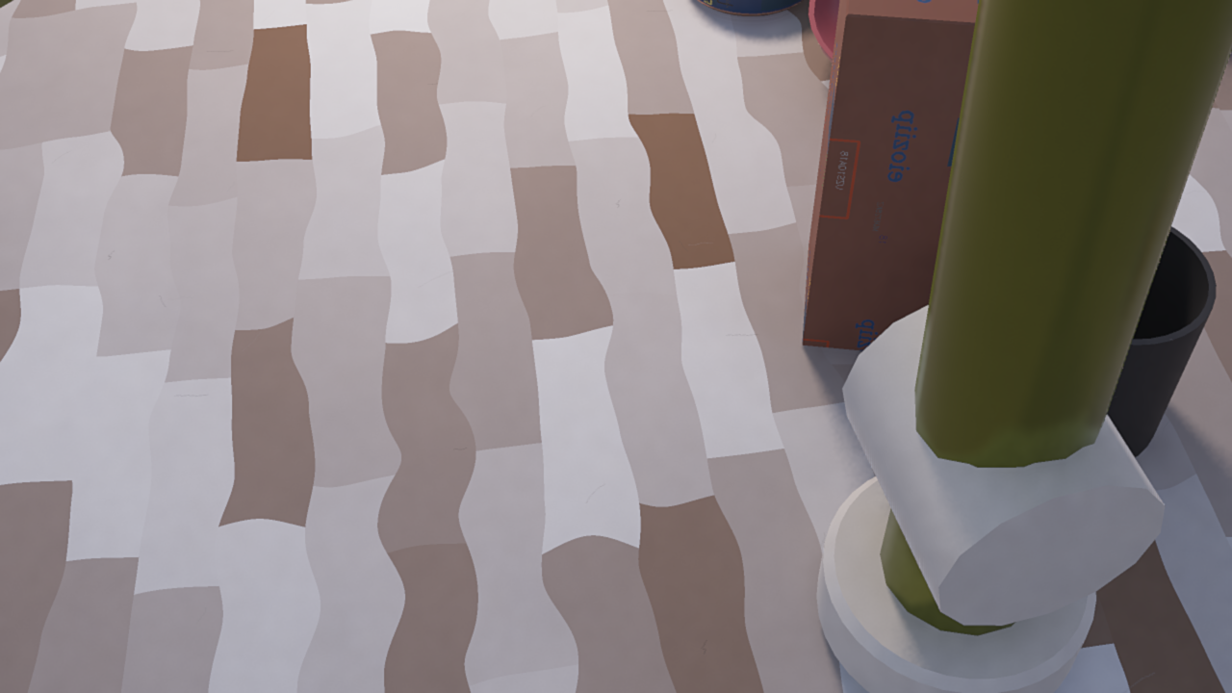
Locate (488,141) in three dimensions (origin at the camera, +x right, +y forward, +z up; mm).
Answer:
(-71, 777, 114)

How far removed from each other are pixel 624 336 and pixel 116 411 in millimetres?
242

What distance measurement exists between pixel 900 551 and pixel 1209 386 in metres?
0.223

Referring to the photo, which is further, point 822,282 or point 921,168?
point 822,282

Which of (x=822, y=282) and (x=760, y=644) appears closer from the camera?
(x=760, y=644)

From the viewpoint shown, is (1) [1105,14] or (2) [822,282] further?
(2) [822,282]

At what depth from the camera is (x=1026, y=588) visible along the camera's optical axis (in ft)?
1.589

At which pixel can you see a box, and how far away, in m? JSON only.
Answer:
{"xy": [884, 165], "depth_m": 0.584}

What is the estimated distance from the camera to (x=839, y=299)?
64.8 centimetres

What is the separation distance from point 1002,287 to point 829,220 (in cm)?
22.0

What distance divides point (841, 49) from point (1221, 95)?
360mm

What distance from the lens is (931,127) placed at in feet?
1.855

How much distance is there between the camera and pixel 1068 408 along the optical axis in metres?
0.429

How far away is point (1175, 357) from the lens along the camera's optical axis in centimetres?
57.4

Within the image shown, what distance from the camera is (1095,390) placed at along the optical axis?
427mm

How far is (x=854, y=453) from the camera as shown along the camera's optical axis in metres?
0.634

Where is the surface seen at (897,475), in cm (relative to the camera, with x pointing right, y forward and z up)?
(9.8, 48.7, -4.5)

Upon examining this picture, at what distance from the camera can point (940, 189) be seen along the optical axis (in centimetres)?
58.9
